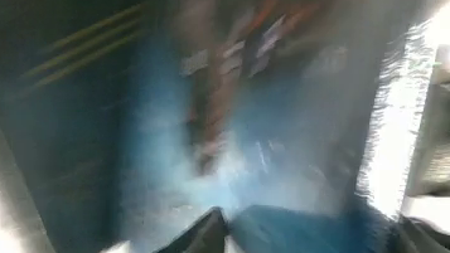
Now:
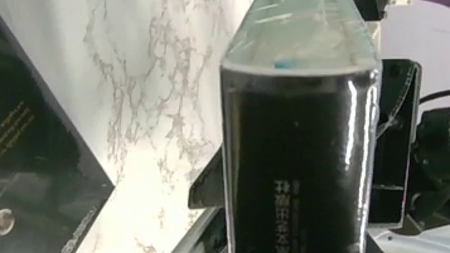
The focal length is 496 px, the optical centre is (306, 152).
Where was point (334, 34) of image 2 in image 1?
moved
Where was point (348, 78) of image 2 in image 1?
moved
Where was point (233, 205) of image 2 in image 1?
moved
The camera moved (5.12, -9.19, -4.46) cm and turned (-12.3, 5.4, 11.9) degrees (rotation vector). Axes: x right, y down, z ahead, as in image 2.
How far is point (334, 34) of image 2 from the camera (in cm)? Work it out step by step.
Same point in image 1: it moved, so can't triangulate
Depth by eye: about 8.5 cm
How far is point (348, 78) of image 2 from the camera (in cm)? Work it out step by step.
Same point in image 1: it moved, so can't triangulate
Depth by eye: about 6.8 cm
